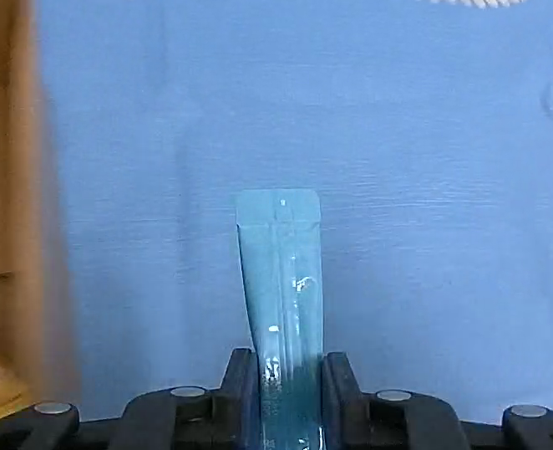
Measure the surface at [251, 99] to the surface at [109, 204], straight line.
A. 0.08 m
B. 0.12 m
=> B
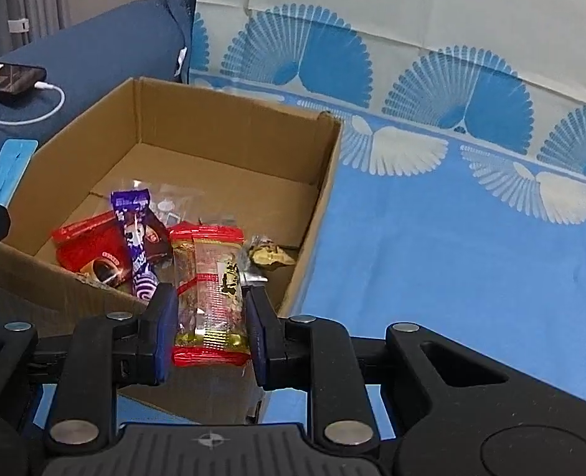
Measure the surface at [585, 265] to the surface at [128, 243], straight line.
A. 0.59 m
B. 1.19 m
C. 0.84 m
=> A
